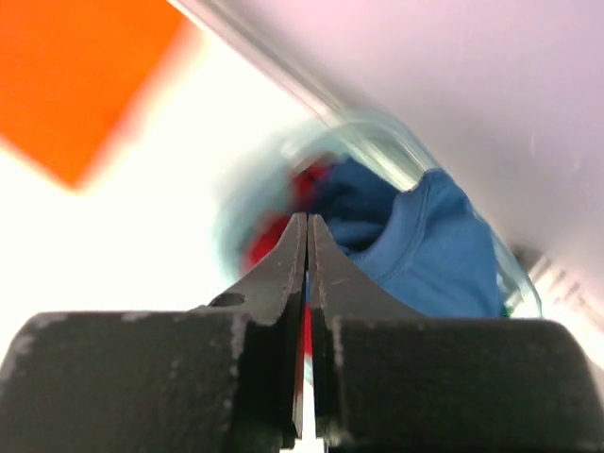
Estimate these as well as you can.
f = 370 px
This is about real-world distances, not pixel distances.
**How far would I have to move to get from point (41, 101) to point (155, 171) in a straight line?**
14.0 centimetres

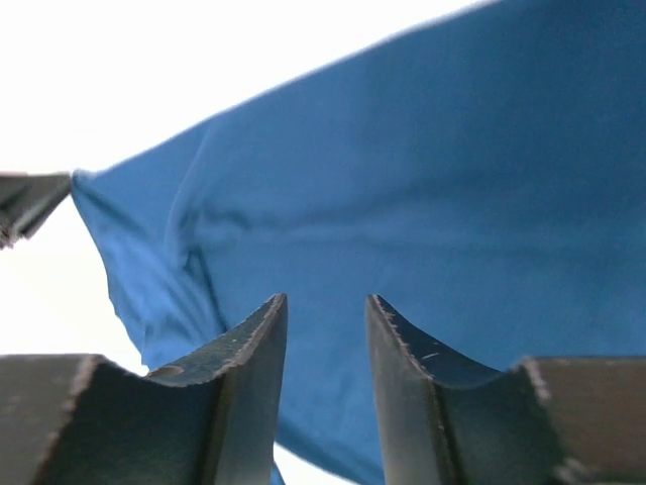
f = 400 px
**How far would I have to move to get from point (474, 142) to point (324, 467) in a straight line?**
29.9 centimetres

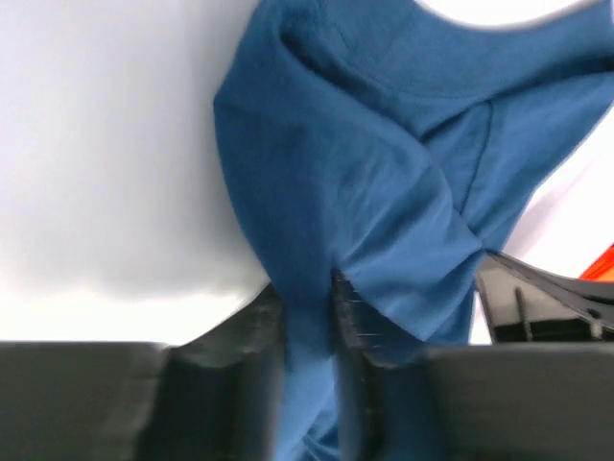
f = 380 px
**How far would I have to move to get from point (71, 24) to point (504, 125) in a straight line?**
19.6 centimetres

